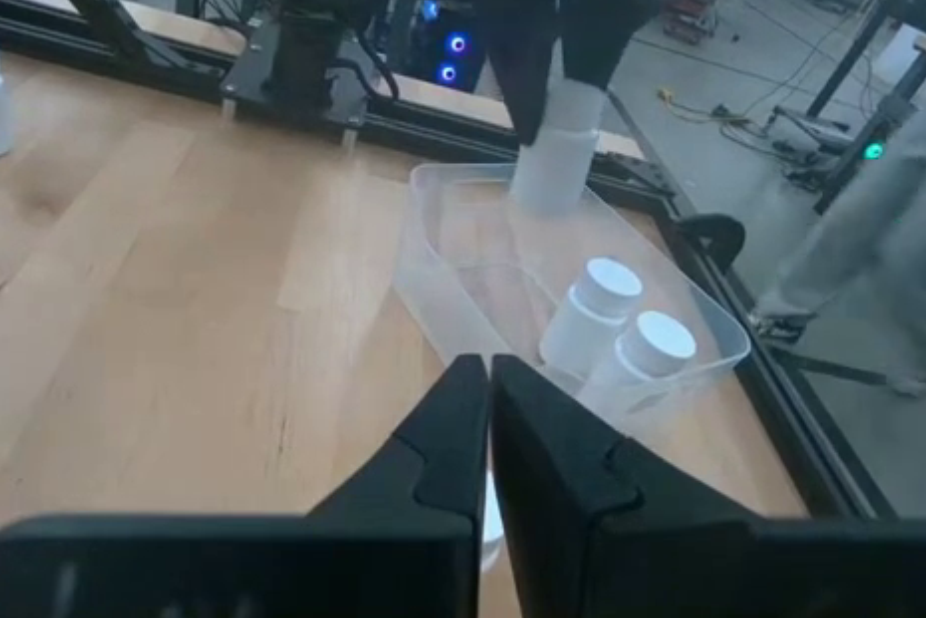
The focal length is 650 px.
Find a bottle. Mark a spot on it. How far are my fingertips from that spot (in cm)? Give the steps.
Where the fingertips would meet: at (485, 402), depth: about 10.9 cm
Bottle: at (598, 302), depth: about 38.1 cm
Forward = object depth - fingertip depth = 38.1 - 10.9 = 27.2 cm
Right of the fingertips: about 9.3 cm
Down from the fingertips: about -1.3 cm
Distance = sqrt(forward^2 + right^2 + down^2) = sqrt(27.2^2 + 9.3^2 + (-1.3)^2) = 28.8 cm
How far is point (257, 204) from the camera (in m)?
0.465
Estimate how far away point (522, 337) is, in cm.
43.4
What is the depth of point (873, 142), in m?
3.056
